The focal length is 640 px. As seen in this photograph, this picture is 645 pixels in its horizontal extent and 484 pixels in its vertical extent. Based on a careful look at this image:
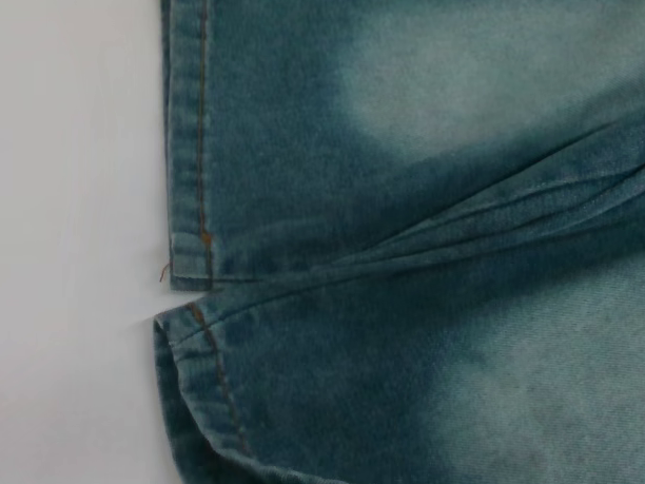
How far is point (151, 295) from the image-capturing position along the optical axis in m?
0.27

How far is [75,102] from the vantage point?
0.989ft

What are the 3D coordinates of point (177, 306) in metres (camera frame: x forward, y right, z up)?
(0.263, -0.059, -0.026)

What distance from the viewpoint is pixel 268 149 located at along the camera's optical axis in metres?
0.29

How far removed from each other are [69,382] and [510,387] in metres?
0.17

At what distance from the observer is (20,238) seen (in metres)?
0.28

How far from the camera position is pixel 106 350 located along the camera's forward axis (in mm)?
256

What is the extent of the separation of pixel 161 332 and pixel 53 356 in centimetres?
4.3

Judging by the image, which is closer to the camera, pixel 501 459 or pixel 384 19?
pixel 501 459

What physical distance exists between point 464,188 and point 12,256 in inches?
7.56

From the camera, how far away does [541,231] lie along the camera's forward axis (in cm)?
26.0

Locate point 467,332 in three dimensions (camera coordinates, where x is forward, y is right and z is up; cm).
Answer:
(24.7, 5.6, -3.5)

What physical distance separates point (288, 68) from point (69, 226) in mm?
123

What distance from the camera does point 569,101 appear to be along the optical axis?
0.29m

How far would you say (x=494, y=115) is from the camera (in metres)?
0.29

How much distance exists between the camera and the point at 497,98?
0.965 ft

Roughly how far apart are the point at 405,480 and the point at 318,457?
0.03m

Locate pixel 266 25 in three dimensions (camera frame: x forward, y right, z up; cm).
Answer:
(31.7, -2.8, 10.6)

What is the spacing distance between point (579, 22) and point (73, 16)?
0.24 meters
